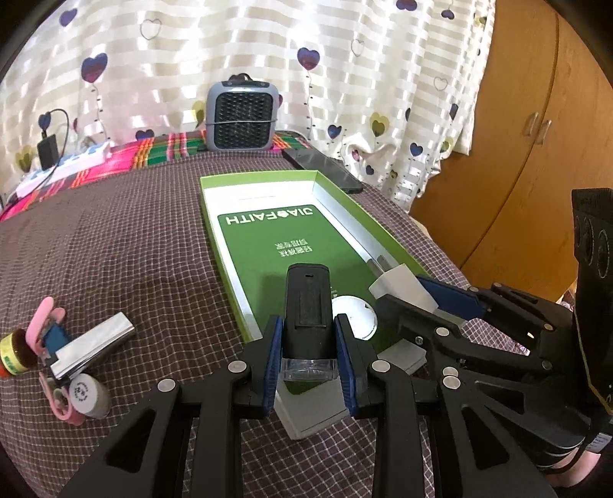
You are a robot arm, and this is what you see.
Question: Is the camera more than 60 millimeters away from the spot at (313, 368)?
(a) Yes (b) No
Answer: (a) Yes

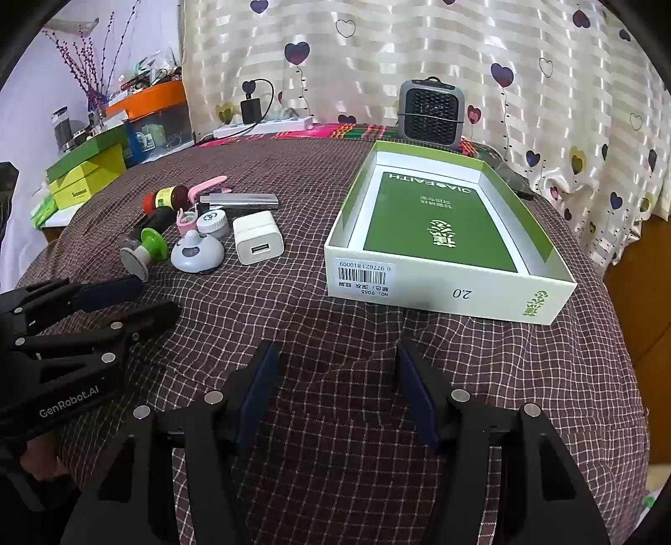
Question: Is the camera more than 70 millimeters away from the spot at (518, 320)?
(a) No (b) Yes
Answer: (b) Yes

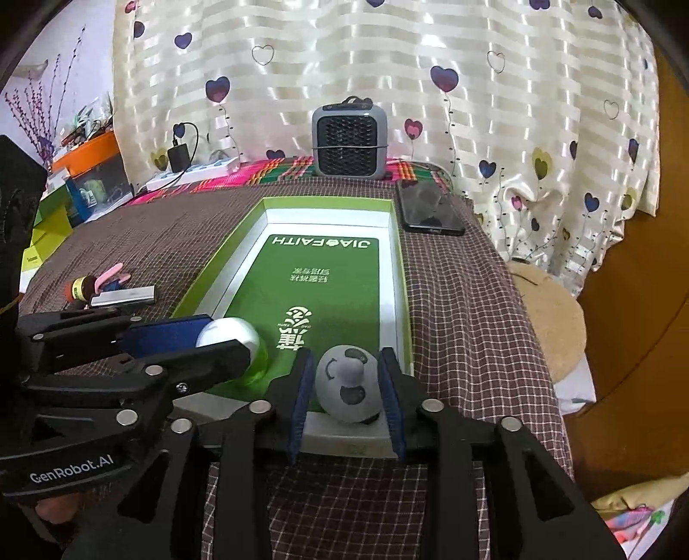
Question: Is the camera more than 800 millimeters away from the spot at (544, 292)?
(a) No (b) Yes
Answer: (a) No

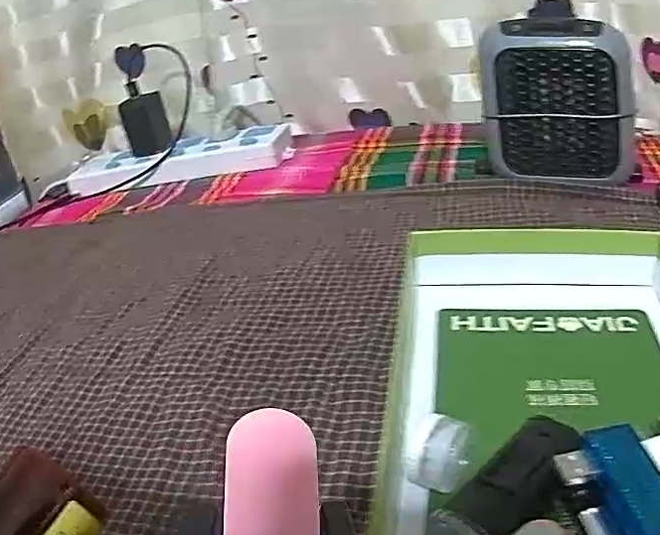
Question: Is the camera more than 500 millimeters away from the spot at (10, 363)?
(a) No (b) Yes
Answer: (a) No

